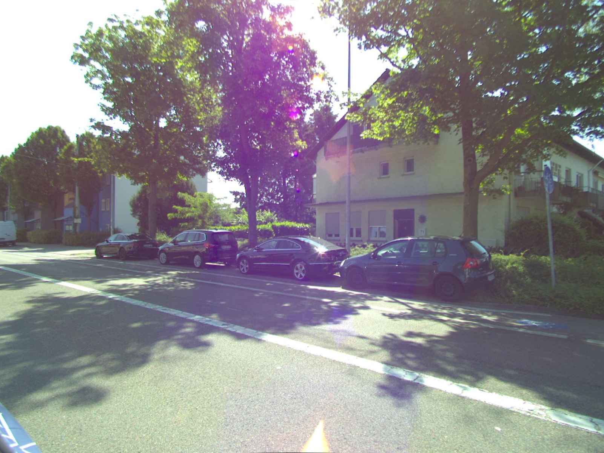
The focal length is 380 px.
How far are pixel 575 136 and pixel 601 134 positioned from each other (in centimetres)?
104

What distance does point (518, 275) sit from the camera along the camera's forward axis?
9.74 metres

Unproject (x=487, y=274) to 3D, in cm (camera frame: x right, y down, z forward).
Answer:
(423, 106, 864)

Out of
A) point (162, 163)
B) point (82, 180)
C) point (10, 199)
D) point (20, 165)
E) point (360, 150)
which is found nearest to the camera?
point (360, 150)

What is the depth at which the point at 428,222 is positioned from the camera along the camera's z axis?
19526 millimetres

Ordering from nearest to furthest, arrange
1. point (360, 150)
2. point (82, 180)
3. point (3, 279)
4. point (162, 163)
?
point (3, 279) < point (360, 150) < point (162, 163) < point (82, 180)

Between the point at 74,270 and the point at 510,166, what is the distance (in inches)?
622

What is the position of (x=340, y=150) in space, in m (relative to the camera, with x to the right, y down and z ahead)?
(2.27, -4.40, 22.31)

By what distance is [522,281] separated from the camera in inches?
366

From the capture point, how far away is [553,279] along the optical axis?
30.5ft

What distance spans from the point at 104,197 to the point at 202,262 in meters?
31.2

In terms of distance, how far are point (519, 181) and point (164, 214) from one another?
949 inches

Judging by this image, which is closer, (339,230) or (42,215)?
(339,230)

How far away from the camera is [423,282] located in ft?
30.4

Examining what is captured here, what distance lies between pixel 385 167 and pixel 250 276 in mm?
12244

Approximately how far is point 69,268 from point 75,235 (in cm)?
2429

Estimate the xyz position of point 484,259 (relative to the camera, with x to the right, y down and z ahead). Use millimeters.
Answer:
(4169, 737, 8652)

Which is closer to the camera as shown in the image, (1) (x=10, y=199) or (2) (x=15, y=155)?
(2) (x=15, y=155)

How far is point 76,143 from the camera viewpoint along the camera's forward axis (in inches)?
1442

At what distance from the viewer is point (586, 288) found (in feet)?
26.3

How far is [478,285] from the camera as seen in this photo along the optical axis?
336 inches

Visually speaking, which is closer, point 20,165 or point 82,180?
point 82,180

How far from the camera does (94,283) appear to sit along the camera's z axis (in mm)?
10346
